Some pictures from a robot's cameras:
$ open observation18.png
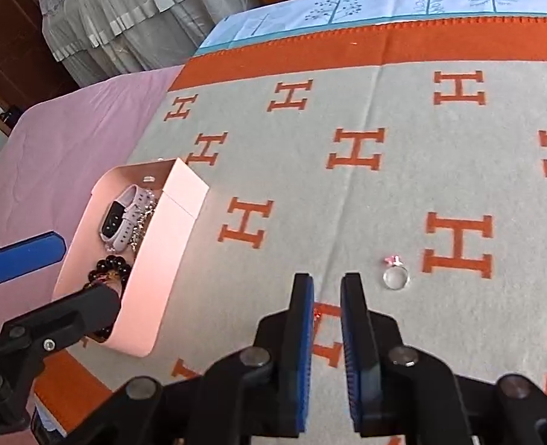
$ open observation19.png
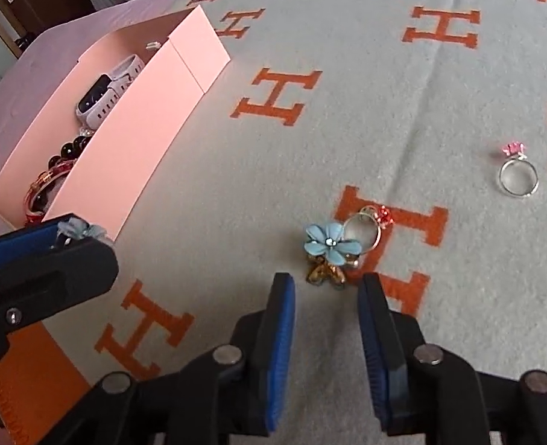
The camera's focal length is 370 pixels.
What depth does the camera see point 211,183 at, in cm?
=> 18.8 centimeters
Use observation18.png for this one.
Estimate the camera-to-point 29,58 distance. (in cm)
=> 246.0 centimeters
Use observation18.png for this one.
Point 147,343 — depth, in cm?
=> 29.1 centimeters
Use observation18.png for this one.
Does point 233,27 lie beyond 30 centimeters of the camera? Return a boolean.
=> true
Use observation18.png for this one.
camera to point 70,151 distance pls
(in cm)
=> 92.8 centimeters
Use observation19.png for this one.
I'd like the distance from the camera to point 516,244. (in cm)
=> 11.2 centimeters
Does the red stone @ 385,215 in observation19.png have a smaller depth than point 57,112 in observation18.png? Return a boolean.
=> true
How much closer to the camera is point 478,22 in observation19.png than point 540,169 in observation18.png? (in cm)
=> 3.4 centimeters
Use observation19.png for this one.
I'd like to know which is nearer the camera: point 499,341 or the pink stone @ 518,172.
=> point 499,341
